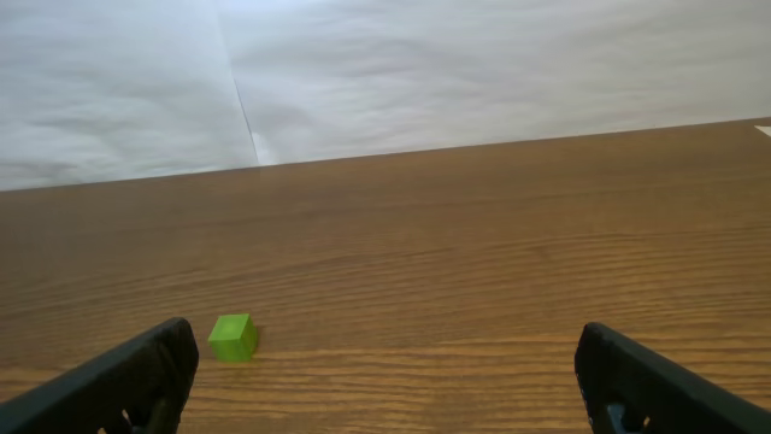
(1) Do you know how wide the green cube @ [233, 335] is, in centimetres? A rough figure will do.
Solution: roughly 4 centimetres
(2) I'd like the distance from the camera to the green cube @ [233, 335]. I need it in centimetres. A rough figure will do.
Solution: roughly 32 centimetres
